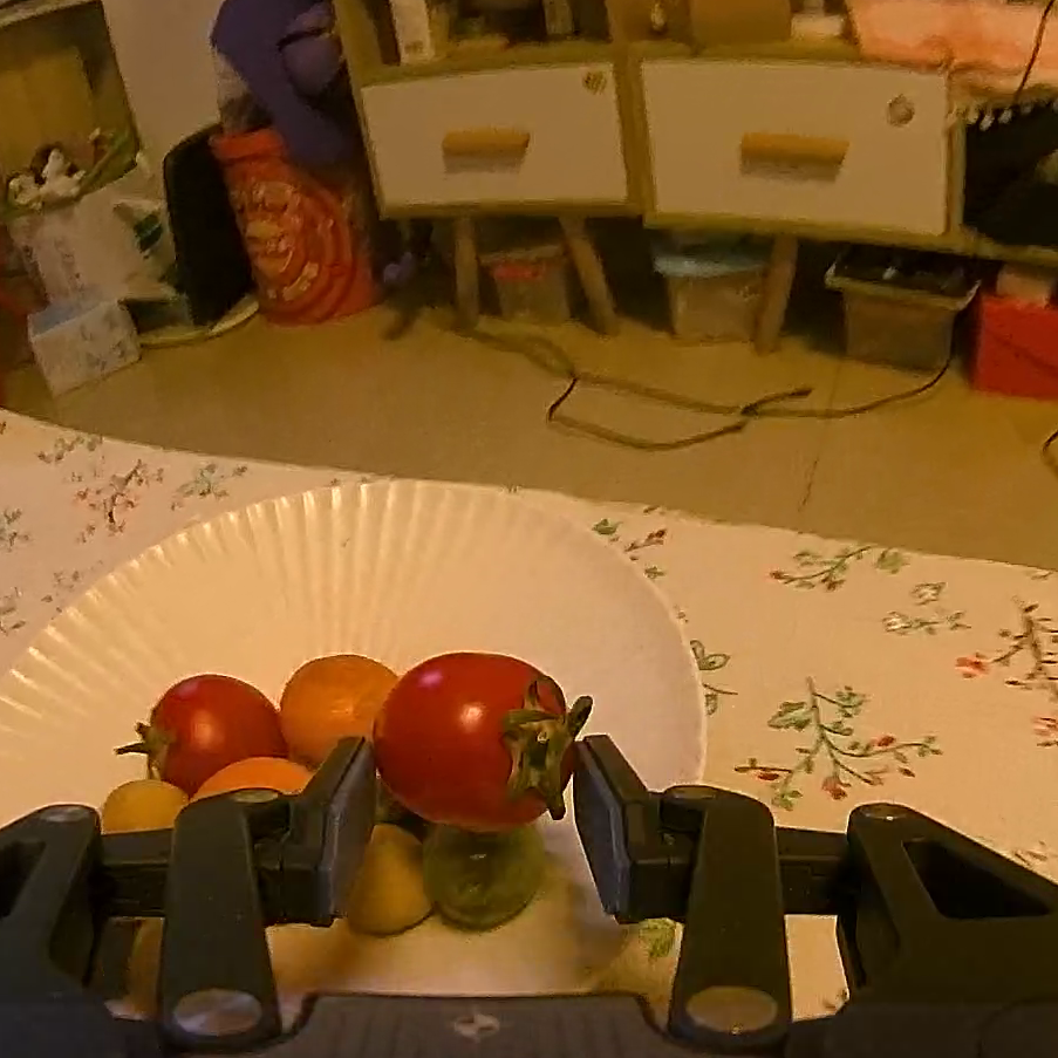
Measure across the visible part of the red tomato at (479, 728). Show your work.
Actual size ≈ 2.9 cm
Edges: (454, 825), (499, 655)
Size in the image = √((499 - 454)² + (825 - 655)²) = 176 px
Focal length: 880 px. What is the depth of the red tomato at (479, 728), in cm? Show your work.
Depth = focal length × actual size / size in the image = 880 × 2.9 / 176 = 14.5 cm
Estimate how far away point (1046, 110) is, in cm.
68.9
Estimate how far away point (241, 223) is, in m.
1.351
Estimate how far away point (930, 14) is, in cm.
75.3
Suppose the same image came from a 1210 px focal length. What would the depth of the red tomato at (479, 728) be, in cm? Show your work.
Depth = focal length × actual size / size in the image = 1210 × 2.9 / 176 = 19.9 cm
